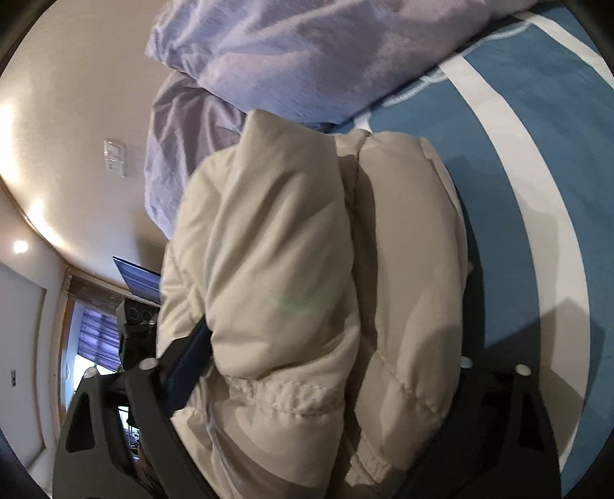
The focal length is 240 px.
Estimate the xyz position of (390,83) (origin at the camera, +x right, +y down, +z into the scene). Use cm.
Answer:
(9.1, -17.8, 19.5)

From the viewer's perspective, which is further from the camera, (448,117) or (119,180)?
(119,180)

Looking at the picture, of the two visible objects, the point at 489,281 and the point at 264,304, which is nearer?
the point at 264,304

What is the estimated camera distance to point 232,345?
0.07m

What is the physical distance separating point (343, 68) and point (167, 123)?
1.153 feet

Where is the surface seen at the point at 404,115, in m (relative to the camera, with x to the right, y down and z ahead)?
(0.095, -0.129, 0.186)

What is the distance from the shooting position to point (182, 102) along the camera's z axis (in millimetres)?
334

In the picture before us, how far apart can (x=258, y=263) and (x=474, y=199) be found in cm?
12.7

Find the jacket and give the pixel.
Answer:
(307,269)

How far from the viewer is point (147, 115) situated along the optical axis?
16.66 inches

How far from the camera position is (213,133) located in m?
0.37

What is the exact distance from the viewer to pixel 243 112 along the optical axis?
1.065ft

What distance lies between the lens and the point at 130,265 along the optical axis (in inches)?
39.85

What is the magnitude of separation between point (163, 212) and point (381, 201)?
2.073ft

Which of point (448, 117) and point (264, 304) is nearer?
point (264, 304)

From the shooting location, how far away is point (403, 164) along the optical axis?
3.29 inches

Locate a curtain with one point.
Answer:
(96, 338)

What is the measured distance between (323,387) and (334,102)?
0.28 meters

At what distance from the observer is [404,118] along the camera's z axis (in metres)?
0.19
